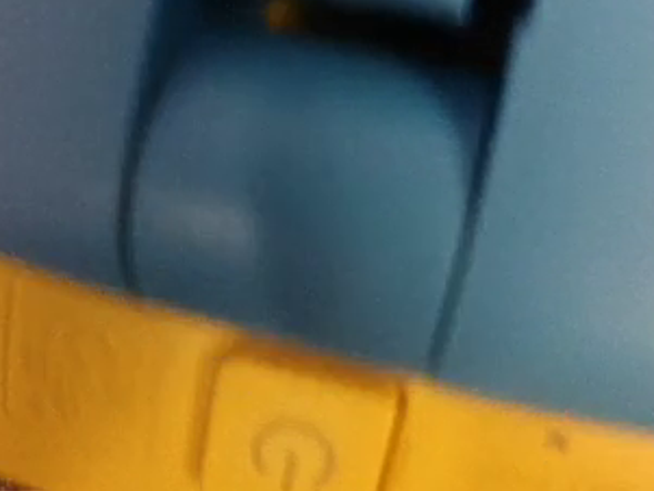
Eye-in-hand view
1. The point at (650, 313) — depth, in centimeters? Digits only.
3.1
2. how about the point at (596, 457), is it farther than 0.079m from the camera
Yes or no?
no
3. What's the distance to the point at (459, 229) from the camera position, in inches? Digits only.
1.2
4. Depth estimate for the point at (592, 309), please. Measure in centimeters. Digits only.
3.2
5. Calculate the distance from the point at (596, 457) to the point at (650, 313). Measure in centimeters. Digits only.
1.8
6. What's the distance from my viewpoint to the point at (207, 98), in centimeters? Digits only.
3.2
